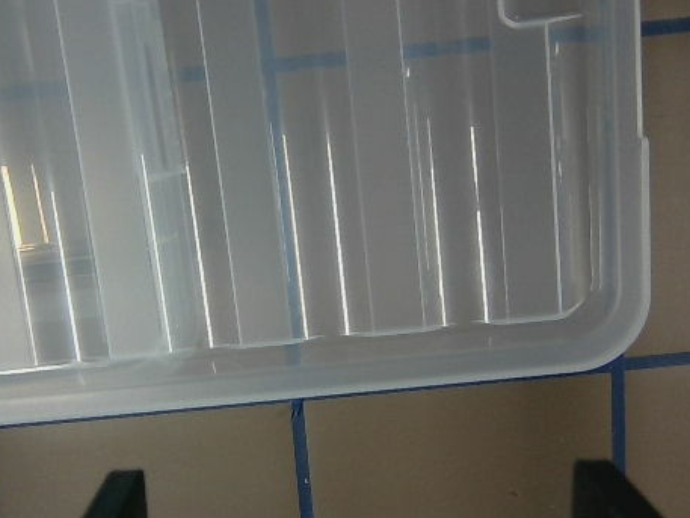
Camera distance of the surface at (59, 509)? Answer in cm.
53.5

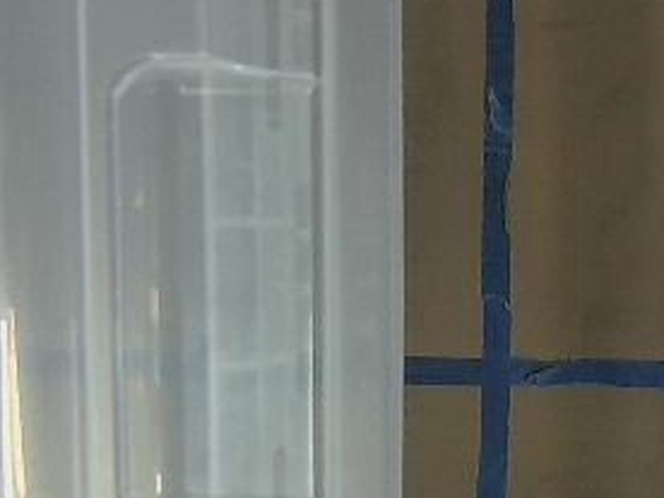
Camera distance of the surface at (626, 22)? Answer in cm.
37.9

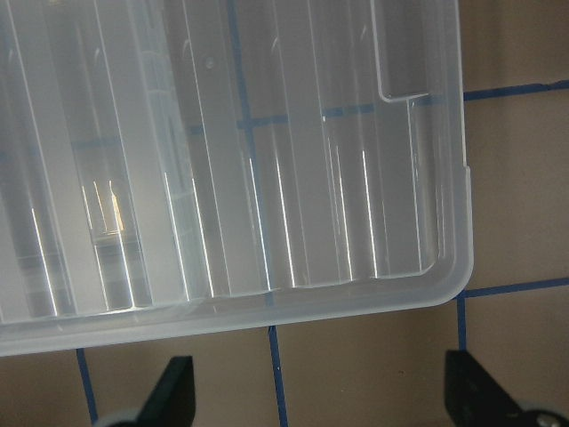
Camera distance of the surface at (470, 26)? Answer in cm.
46.2

